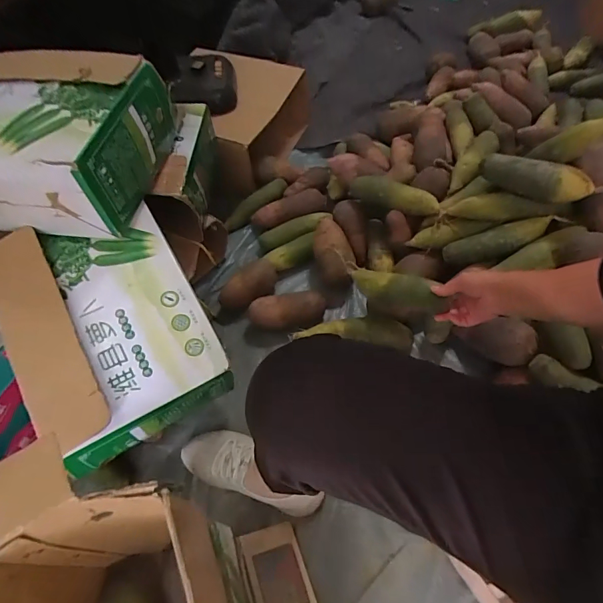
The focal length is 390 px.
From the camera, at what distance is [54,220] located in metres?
0.591

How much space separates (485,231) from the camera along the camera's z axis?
77.4cm

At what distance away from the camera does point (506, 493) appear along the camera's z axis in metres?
0.316

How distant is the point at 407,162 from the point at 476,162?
5.97 inches

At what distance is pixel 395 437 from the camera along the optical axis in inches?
11.94

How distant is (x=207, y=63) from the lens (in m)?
0.969

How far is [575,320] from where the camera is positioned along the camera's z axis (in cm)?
46.6

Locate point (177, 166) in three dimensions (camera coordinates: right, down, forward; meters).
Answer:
(-0.231, -0.250, 0.734)

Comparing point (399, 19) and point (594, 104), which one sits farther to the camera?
point (399, 19)

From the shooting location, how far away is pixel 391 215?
82.6cm

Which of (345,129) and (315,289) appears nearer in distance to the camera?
(315,289)

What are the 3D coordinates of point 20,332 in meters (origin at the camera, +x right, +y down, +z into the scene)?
(-0.392, 0.043, 0.552)

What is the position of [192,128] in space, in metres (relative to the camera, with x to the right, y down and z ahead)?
(-0.223, -0.355, 0.810)

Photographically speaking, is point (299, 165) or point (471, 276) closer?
point (471, 276)

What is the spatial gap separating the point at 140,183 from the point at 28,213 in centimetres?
16.5

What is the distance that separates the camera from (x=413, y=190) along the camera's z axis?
82.8 centimetres

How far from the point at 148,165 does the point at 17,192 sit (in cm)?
19.3

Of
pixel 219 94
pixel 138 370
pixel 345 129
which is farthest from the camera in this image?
pixel 345 129

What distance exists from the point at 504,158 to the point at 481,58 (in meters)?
0.805

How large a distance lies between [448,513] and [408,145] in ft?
2.822

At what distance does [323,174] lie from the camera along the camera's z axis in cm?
102.3

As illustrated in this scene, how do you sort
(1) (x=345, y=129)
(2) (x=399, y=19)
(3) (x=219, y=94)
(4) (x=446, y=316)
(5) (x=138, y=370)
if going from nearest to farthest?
(5) (x=138, y=370) → (4) (x=446, y=316) → (3) (x=219, y=94) → (1) (x=345, y=129) → (2) (x=399, y=19)

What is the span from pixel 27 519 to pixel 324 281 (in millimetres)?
633
